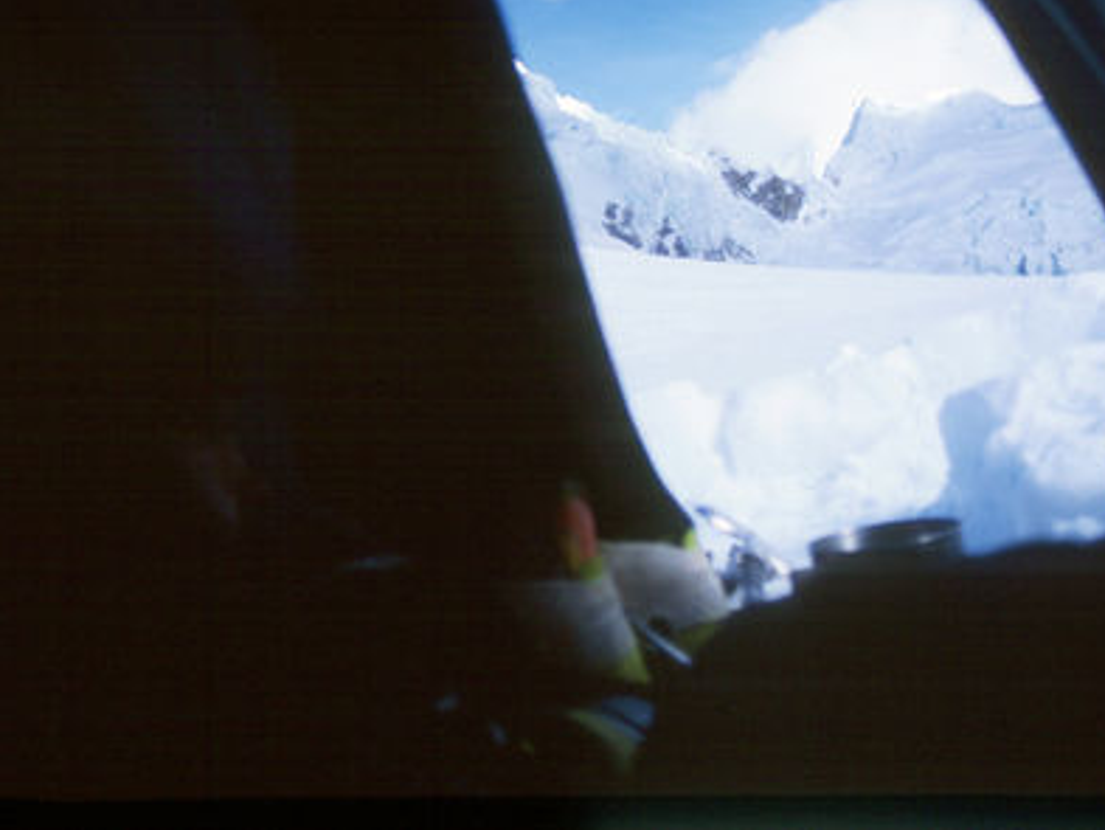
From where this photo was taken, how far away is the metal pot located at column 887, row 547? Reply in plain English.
From the lens, the metal pot located at column 887, row 547 is about 115.5 cm away.
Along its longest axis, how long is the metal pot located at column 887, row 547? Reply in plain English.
The physical length of the metal pot located at column 887, row 547 comes to roughly 18.0 cm.
